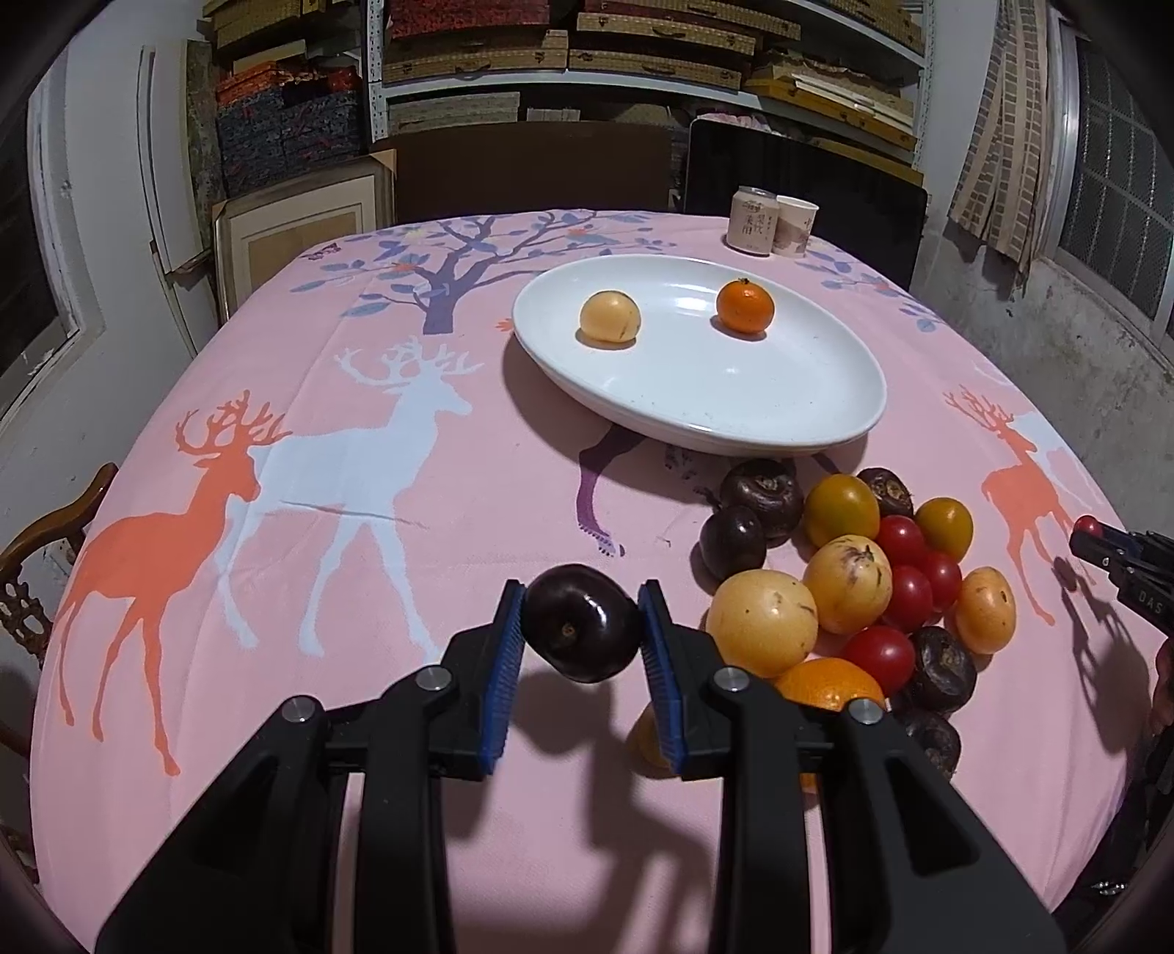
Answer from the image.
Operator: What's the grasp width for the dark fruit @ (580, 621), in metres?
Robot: 0.032
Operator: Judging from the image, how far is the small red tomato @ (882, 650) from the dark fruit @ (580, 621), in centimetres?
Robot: 12.0
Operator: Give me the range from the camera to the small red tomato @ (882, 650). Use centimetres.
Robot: 13.3
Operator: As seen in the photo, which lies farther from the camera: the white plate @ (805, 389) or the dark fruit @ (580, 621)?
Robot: white plate
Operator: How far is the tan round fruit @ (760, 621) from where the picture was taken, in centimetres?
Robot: 14.0
